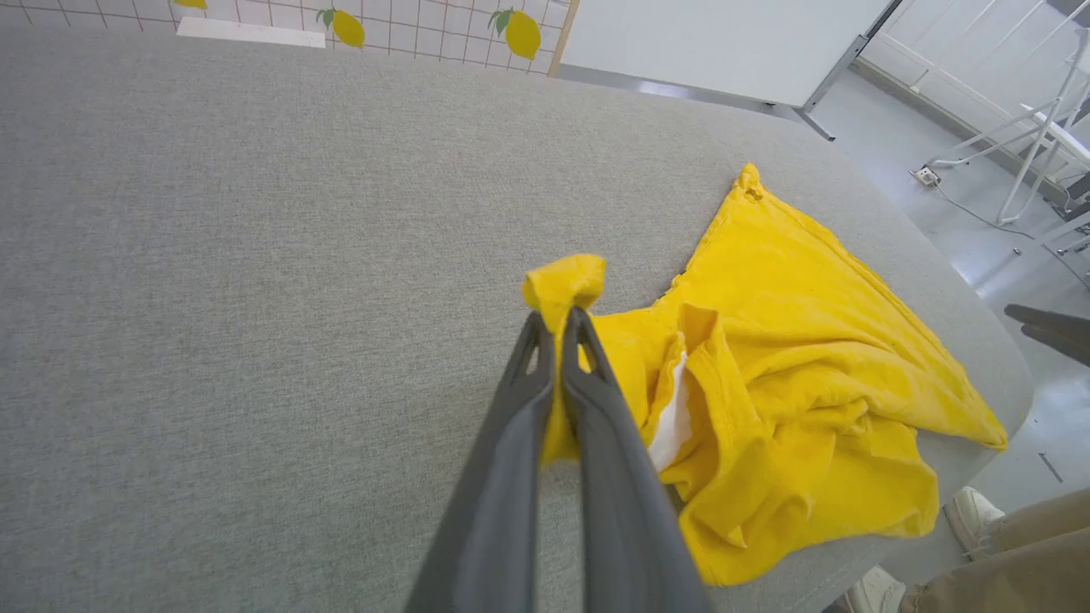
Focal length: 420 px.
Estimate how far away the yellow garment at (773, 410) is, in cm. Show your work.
Physical size ≈ 19.8 cm
Edges: (661, 298), (899, 536)
Apparent size = √((899 − 661)² + (536 − 298)²) = 337 px
Depth = focal length × physical size ÷ apparent size = 420 × 19.8 ÷ 337 = 24.7 cm
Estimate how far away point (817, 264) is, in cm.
34.3
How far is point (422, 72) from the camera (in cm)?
34.8
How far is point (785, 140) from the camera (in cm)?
54.4
